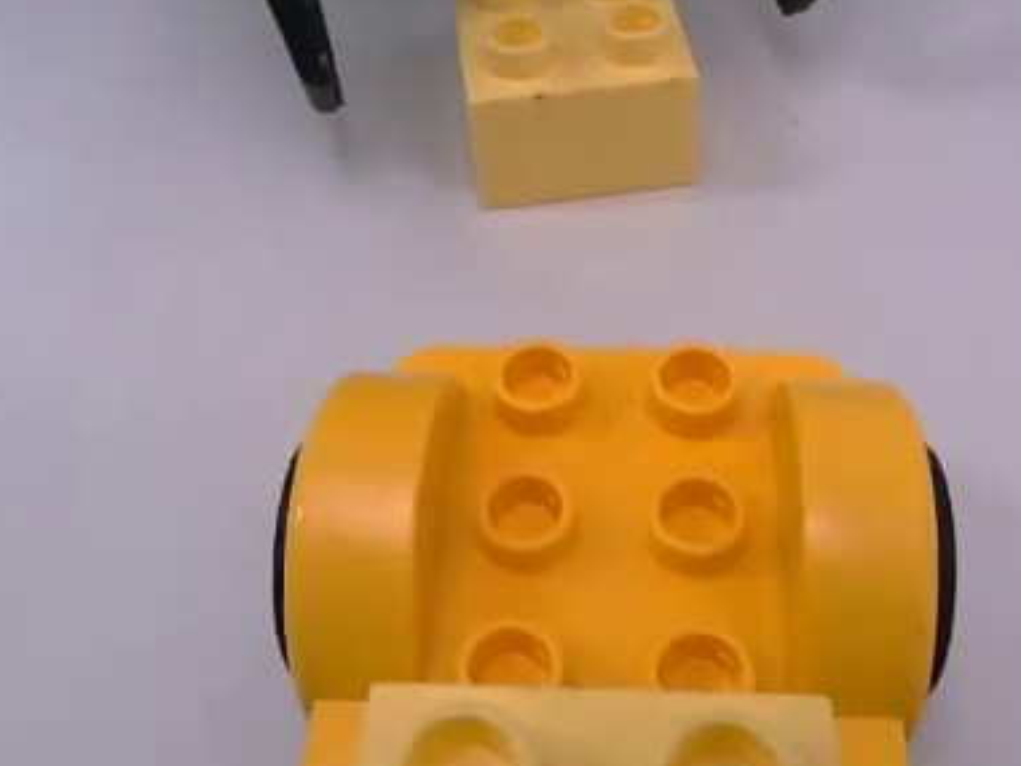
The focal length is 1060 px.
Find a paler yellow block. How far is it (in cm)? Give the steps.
Location: (574, 60)
Endpoints: (465, 84), (689, 57)
Size in pixels = √((689 − 465)² + (84 − 57)²) = 226 px
True size ≈ 3.1 cm
Distance from the camera = focal length × true size ÷ size in pixels = 1060 × 3.1 ÷ 226 = 14.5 cm
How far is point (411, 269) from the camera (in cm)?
15.0
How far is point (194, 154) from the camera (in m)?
0.168
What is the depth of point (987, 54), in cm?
17.4
